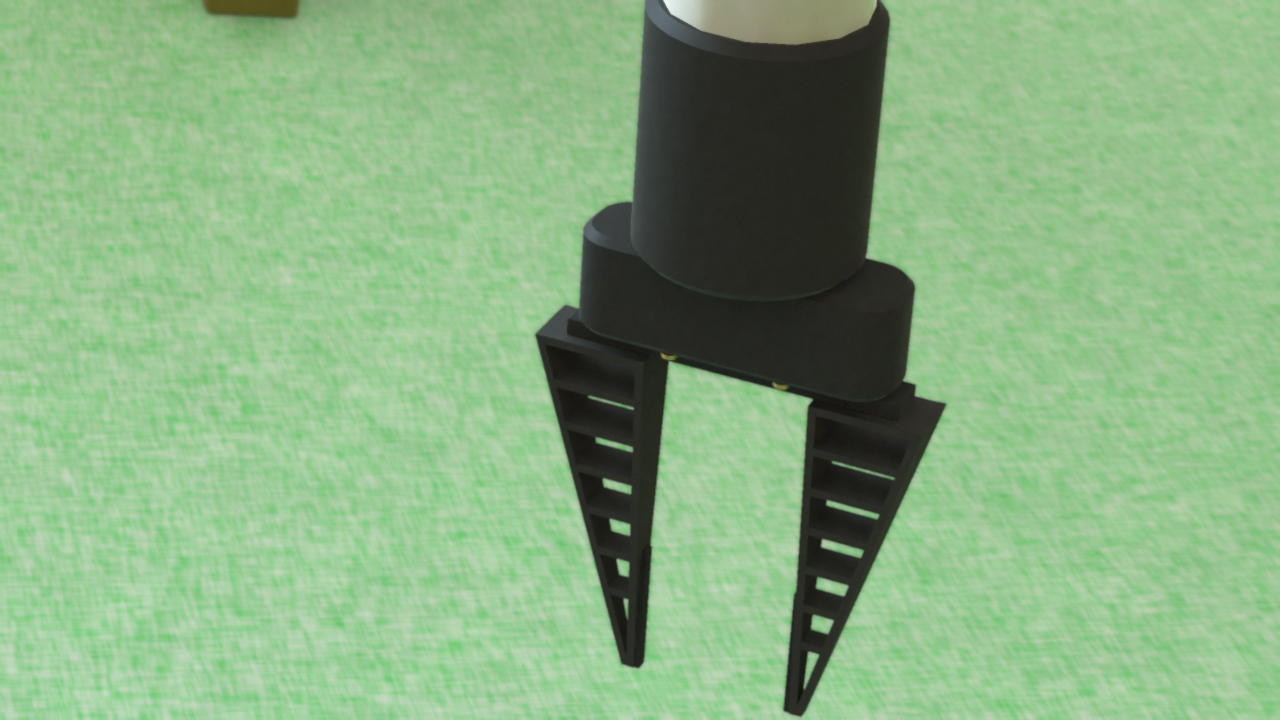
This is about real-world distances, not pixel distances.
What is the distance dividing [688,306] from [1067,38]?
10.038 ft

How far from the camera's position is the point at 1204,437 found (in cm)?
310.3

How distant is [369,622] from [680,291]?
1649 millimetres

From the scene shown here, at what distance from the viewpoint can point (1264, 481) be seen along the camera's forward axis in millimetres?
3043

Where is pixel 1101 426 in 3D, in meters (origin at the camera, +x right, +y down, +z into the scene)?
(0.405, 0.058, 3.089)

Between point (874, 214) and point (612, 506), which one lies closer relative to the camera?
point (612, 506)

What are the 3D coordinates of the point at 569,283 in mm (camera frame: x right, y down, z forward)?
(-64, -69, 3179)

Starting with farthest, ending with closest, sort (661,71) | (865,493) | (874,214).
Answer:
(874,214)
(865,493)
(661,71)

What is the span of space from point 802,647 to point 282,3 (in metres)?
2.687

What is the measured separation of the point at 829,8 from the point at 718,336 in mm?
108

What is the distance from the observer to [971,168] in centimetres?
358.1

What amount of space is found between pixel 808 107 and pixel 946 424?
7.016 ft

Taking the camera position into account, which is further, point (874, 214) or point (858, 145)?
point (874, 214)

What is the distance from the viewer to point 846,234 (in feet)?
3.113

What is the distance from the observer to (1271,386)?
3222 millimetres

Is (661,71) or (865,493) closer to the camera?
(661,71)

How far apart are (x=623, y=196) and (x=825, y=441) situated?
7.858 feet

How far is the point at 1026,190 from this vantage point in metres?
3.551

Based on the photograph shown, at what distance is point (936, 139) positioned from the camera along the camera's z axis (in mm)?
3637

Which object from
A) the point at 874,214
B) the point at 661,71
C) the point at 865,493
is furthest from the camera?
the point at 874,214

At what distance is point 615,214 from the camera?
38.98 inches

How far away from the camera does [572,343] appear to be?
1.001 metres

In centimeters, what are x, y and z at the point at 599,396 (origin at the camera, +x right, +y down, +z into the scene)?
(-1.2, 1.0, 100.6)
